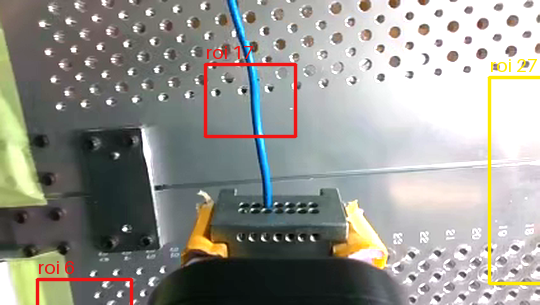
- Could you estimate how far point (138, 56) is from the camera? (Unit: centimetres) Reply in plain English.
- The camera is 28.3cm from point (138, 56).
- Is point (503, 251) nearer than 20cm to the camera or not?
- no
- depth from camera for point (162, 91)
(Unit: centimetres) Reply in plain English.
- Roughly 28.7cm.
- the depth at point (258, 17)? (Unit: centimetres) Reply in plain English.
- The depth is 27.2cm.
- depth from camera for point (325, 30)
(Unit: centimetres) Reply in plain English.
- I'd estimate 27.2cm.
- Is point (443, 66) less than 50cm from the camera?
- yes
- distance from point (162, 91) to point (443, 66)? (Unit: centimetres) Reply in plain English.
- approx 20.5cm
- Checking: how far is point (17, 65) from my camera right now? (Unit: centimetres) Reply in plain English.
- It's about 28.9cm away.
